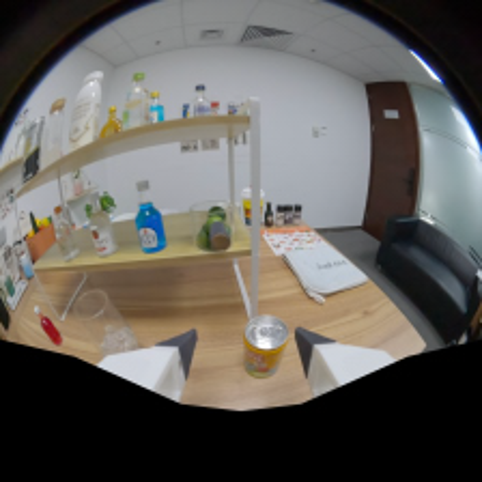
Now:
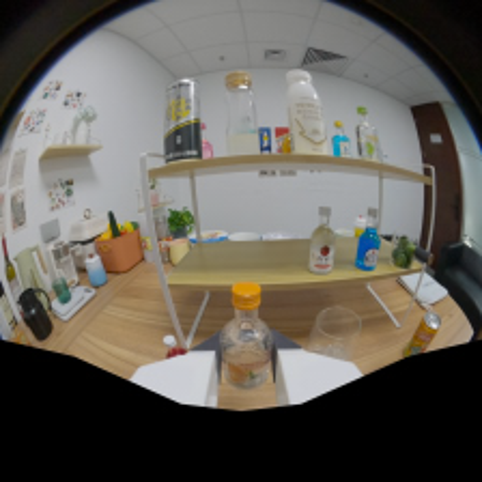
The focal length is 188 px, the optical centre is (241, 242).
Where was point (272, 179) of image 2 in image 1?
[193, 154]
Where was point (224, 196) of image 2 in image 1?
[148, 175]
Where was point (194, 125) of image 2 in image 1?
[32, 154]
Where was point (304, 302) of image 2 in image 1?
[155, 281]
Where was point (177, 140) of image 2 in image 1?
[24, 170]
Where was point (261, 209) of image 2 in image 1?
[184, 185]
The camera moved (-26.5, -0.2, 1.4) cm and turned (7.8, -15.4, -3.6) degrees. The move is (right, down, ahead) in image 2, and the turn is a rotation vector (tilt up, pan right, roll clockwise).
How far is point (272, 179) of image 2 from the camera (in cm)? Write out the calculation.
In image 1: (193, 154)
Lens distortion: too large to triangulate
Depth by eye ≈ 192.5 cm
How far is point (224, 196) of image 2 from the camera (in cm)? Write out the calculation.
In image 1: (148, 175)
Lens distortion: too large to triangulate
Depth by eye ≈ 202.6 cm
